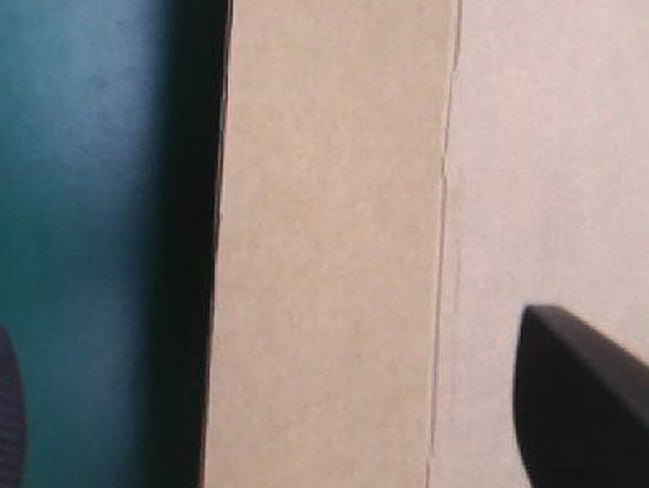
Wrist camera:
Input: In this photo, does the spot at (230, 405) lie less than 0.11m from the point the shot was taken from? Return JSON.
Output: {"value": false}
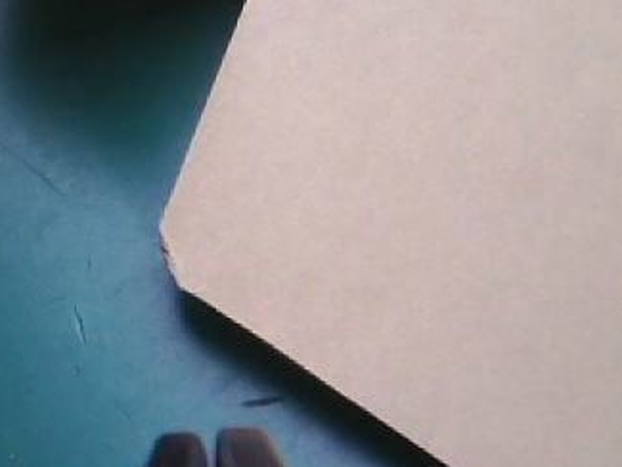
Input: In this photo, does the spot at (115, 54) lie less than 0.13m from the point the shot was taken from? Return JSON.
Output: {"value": false}
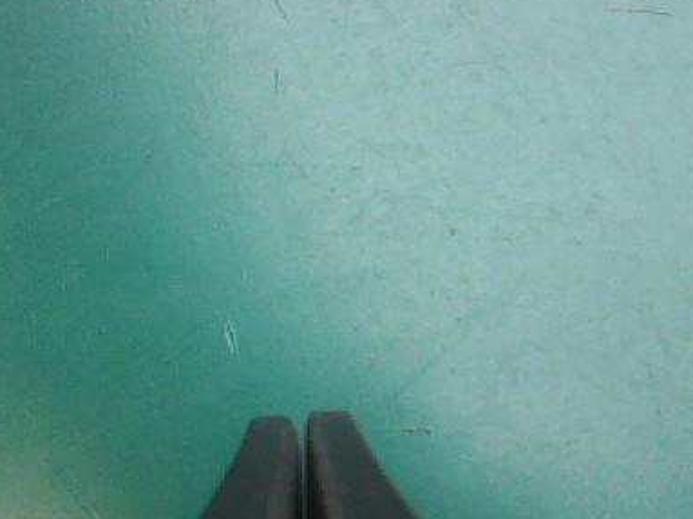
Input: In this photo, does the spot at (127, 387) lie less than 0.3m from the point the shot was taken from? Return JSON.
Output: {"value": true}
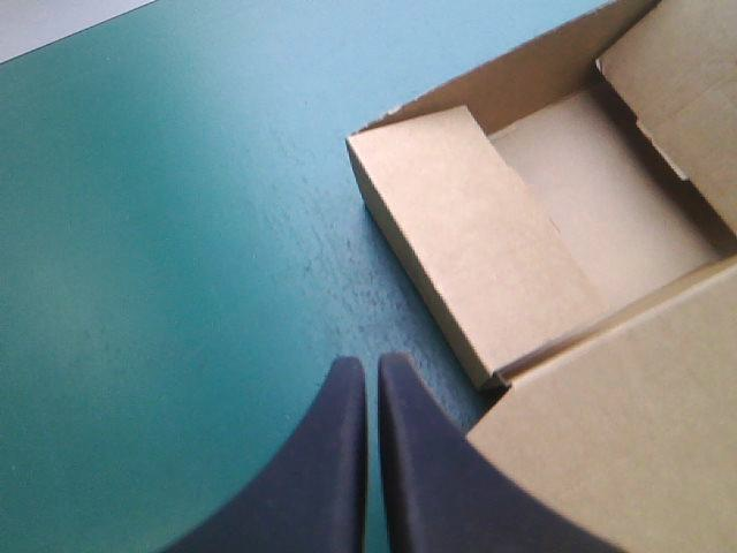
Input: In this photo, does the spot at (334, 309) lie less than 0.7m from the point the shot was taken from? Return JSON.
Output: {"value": true}
